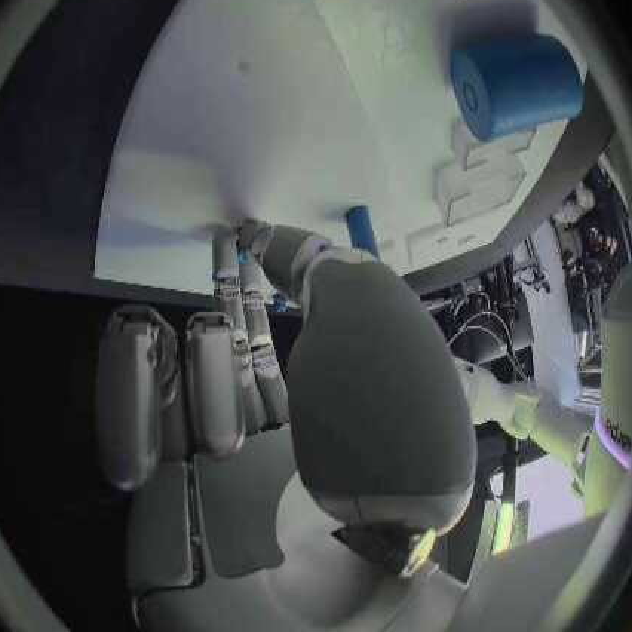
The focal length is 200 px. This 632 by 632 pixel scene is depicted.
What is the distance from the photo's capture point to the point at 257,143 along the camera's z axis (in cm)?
7.5

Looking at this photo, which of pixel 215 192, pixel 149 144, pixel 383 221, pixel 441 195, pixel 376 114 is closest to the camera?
pixel 149 144

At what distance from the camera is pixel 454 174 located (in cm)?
10.8

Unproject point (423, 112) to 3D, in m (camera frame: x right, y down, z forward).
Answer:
(0.055, -0.079, 0.072)

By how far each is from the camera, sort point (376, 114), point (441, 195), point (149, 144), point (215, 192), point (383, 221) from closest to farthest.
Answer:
point (149, 144)
point (376, 114)
point (215, 192)
point (441, 195)
point (383, 221)

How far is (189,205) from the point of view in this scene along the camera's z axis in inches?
3.70

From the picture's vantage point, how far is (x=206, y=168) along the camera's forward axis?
0.077 metres

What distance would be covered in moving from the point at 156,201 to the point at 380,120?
12.2cm

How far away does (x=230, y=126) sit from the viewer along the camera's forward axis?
2.50 inches

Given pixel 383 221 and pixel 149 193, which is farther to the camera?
pixel 383 221

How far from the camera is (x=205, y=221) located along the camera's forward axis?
112 mm

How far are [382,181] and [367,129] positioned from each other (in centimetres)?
4.2

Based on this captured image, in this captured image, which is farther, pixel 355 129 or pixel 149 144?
pixel 355 129

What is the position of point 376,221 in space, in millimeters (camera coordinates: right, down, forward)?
(53, -65, 164)

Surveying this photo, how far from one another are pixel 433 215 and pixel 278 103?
0.171 m

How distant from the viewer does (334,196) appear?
124 mm

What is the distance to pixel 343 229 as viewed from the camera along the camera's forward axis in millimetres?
165

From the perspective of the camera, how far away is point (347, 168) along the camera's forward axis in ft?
0.337

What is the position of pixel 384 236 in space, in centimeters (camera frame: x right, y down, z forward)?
(7.2, -6.5, 19.4)

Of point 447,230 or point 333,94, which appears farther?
point 447,230

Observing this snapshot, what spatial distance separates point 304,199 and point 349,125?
0.050 meters

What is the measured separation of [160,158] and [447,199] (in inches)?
6.83

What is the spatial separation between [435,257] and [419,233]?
0.369 feet
